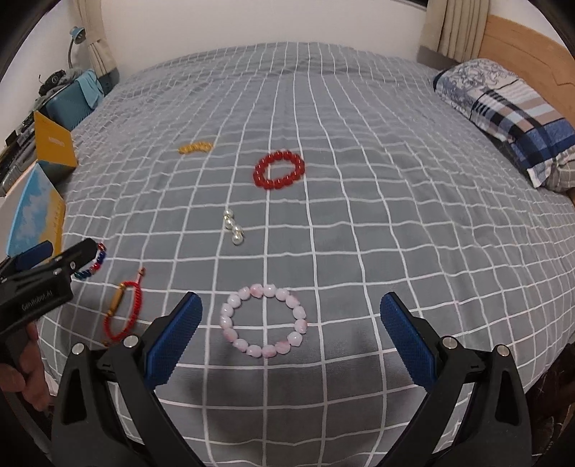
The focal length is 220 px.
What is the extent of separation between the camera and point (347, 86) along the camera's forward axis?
0.575 meters

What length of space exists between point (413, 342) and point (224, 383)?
0.149 meters

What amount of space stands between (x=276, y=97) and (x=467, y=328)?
2.001ft

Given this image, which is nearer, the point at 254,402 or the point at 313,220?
the point at 254,402

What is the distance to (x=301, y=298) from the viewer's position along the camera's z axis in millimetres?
197

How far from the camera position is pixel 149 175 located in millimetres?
296

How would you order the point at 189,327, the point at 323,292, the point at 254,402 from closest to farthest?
the point at 189,327 < the point at 254,402 < the point at 323,292

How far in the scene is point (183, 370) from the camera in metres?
0.145

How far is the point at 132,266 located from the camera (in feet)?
0.679

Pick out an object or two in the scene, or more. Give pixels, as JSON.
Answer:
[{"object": "pink bead bracelet", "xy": [264, 320]}, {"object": "red bead bracelet", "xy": [279, 169]}, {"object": "plaid pillow", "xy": [503, 115]}]

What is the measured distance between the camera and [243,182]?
0.282 metres

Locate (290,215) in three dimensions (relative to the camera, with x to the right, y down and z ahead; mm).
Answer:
(-4, -21, 252)

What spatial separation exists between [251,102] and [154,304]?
0.494m

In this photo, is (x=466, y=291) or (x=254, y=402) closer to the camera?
(x=254, y=402)

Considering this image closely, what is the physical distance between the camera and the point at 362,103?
48.6cm

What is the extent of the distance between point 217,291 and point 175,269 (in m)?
0.056

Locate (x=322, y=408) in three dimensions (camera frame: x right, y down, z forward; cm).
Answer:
(2.3, 13.7, 13.3)

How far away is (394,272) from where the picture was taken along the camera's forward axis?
8.32 inches
